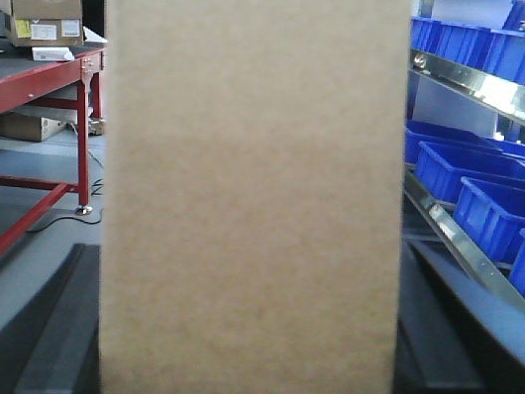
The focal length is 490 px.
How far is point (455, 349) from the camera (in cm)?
7.6
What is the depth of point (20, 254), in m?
1.719
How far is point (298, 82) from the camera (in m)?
0.080
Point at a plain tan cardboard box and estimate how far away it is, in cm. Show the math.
Pixel: (259, 147)
Opposite edges: (106, 153), (402, 159)
Span in pixels = √((402 − 106)² + (159 − 153)²) = 296 px
Actual span ≈ 4.8 cm
Distance from the camera = focal length × actual span / span in pixels = 490 × 4.8 / 296 = 7.9 cm
